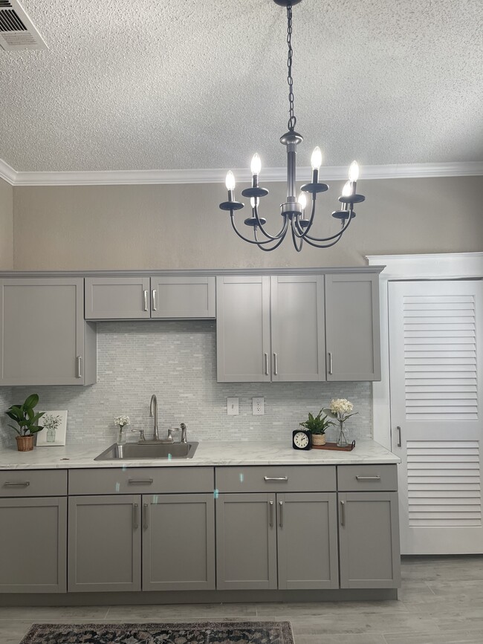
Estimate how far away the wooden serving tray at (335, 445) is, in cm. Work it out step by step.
Endpoints: (312, 448), (355, 445)
Actual size ≈ 29.6 cm
Size in pixels = √((355 - 312)² + (448 - 445)²) = 43 px
Focal length ≈ 490 px
Depth = focal length × actual size / size in pixels = 490 × 29.6 / 43 = 337.3 cm
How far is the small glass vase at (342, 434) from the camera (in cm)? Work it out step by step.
Endpoints: (340, 421), (344, 448)
Actual size ≈ 18.5 cm
Size in pixels = √((344 - 340)² + (448 - 421)²) = 27 px
Depth = focal length × actual size / size in pixels = 490 × 18.5 / 27 = 335.7 cm
